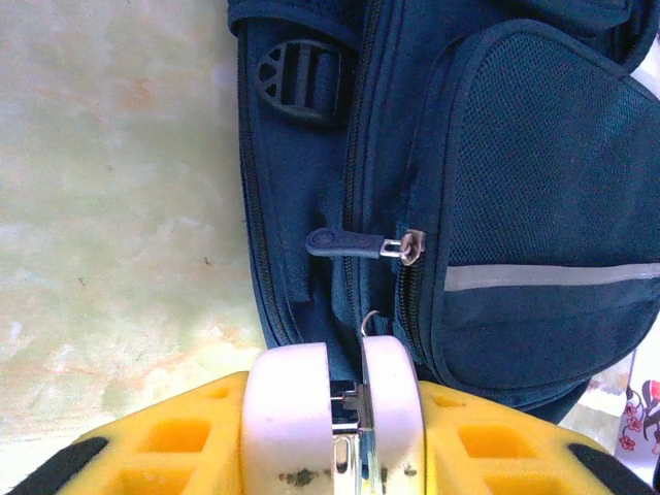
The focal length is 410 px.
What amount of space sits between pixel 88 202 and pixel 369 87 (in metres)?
0.122

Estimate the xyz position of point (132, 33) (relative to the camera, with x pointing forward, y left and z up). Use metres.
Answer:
(0.166, 0.082, 0.088)

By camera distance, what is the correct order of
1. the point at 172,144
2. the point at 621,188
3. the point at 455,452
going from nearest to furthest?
1. the point at 455,452
2. the point at 172,144
3. the point at 621,188

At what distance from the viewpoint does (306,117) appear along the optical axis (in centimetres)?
16.9

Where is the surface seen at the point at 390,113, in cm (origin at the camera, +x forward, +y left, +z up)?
(15.5, -2.3, 5.1)

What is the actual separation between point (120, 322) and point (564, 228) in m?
0.209

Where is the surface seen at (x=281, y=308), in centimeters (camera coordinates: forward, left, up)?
(17.7, 2.1, -2.7)

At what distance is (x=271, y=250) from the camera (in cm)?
17.3

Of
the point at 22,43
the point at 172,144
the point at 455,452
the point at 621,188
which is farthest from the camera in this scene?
the point at 621,188

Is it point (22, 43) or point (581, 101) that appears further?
point (581, 101)

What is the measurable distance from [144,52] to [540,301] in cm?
21.0

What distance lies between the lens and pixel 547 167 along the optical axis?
0.176 m

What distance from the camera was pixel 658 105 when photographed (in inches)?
9.05

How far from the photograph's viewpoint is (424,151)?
15.1 centimetres

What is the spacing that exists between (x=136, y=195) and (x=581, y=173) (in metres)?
0.206

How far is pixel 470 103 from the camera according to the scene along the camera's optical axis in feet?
0.476

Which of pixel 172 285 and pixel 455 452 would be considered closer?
pixel 455 452

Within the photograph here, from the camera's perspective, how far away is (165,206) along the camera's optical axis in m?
0.182

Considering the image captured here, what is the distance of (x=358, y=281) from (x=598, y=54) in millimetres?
156

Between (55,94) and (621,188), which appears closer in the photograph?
(55,94)

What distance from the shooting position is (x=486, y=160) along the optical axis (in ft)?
0.504

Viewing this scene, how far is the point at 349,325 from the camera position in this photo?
174mm

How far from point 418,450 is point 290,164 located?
13.0cm
